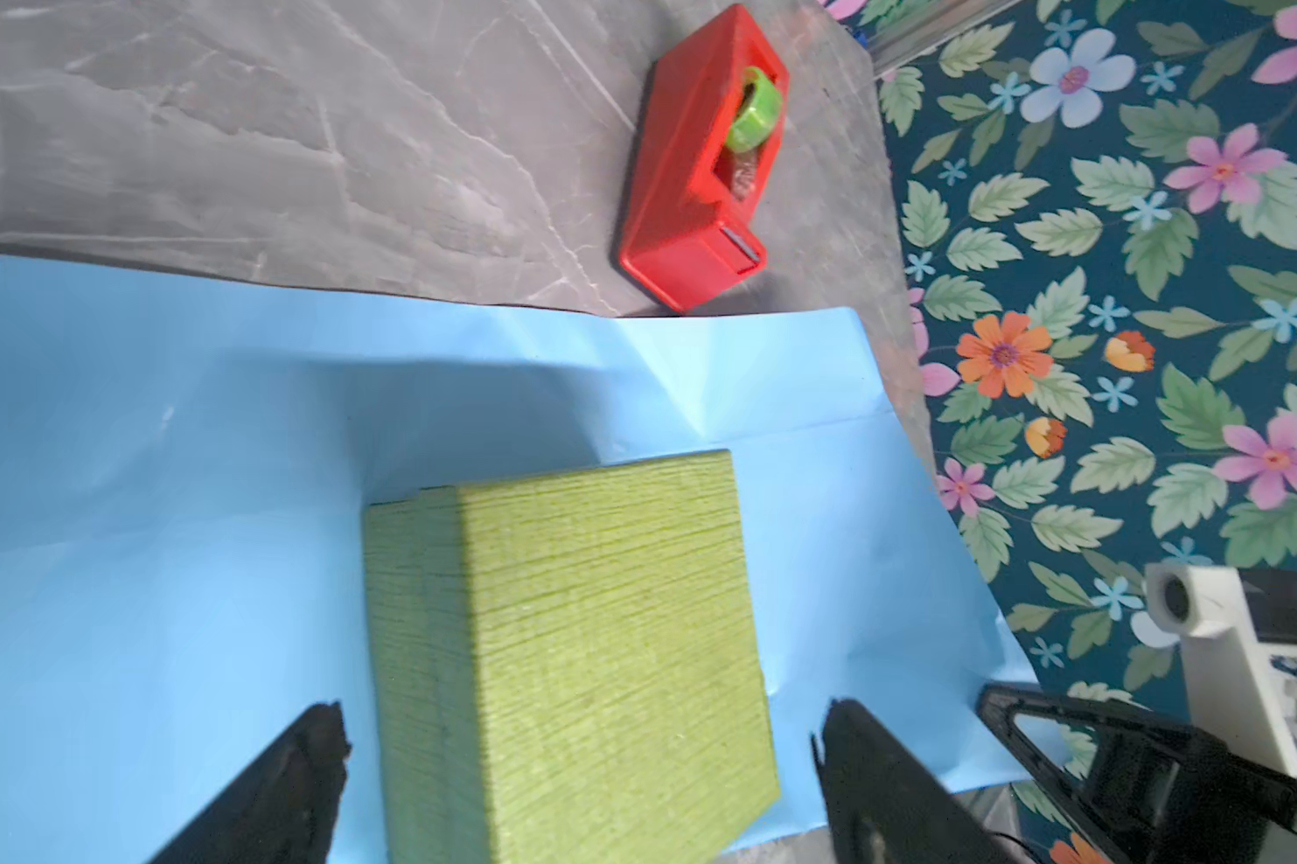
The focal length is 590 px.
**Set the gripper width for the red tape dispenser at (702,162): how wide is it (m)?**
Roughly 0.078 metres.

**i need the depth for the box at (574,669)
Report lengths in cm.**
17.5 centimetres or so.

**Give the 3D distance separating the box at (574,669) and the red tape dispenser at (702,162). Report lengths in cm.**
~24.4 centimetres

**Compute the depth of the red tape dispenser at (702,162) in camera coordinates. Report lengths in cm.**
Looks like 31.1 centimetres.

